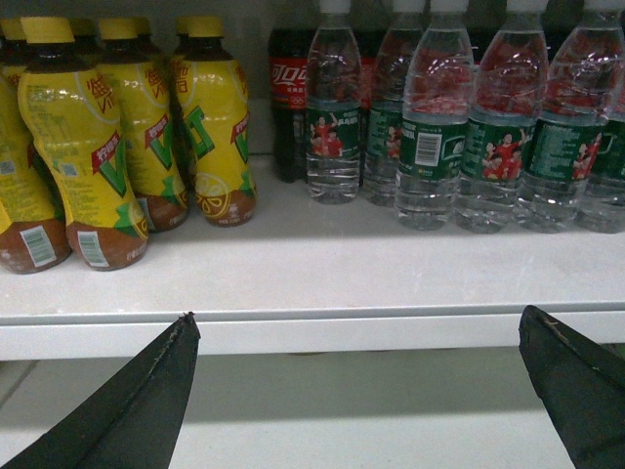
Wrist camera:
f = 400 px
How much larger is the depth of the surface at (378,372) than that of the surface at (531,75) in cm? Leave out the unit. 22.4
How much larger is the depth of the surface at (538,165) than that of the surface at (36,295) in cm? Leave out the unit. 5.9
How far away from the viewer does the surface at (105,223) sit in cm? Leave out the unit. 33.5
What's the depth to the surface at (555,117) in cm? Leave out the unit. 36.5
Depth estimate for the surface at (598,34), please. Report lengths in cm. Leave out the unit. 33.4
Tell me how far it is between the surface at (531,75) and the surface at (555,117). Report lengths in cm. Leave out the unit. 5.2
